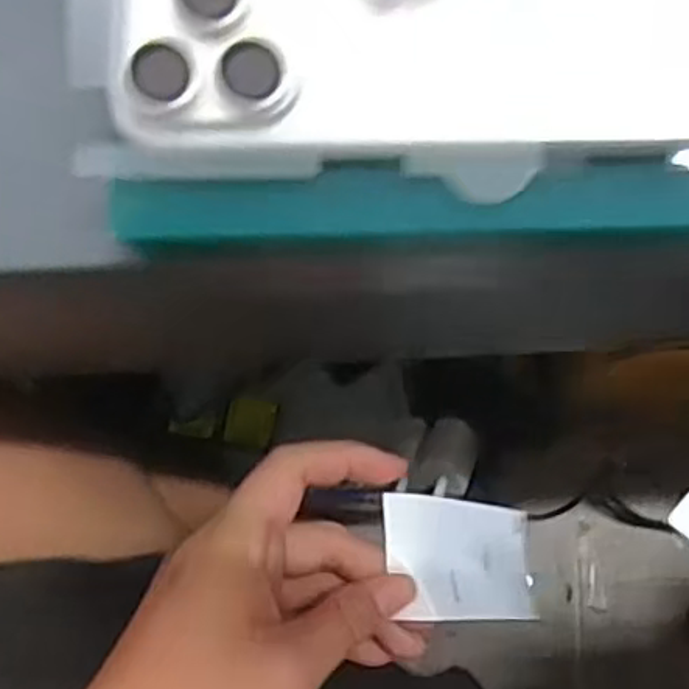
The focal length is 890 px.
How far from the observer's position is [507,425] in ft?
2.23

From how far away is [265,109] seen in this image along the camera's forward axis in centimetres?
19.9

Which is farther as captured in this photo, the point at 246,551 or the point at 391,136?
the point at 246,551

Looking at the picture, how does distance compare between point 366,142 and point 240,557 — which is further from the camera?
point 240,557

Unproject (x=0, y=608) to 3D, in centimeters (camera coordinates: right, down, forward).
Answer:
(-16.6, 13.0, 45.3)

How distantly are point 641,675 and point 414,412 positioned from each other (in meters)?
0.39

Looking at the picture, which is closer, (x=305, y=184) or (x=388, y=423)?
(x=305, y=184)

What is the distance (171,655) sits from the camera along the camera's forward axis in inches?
12.25

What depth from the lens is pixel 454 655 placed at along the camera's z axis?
2.915 feet

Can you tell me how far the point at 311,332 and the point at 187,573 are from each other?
39.4 cm

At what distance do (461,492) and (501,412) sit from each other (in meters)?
0.07

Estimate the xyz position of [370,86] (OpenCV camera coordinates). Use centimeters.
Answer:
(0.6, -5.4, 19.8)

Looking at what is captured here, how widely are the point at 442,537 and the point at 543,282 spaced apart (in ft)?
1.06

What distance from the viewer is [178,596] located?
31.9cm

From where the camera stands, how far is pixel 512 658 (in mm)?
866

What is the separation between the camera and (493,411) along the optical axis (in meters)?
0.68

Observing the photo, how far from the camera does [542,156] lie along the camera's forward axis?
0.19 meters

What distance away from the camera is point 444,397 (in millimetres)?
693

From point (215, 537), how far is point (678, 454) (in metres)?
0.67

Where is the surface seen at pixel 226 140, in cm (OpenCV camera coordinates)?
(-2.4, -4.2, 20.1)

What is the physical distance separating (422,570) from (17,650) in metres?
0.21

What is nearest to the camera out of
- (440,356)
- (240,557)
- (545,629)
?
(240,557)

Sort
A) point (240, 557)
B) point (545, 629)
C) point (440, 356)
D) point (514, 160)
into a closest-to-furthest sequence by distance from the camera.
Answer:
point (514, 160), point (240, 557), point (440, 356), point (545, 629)
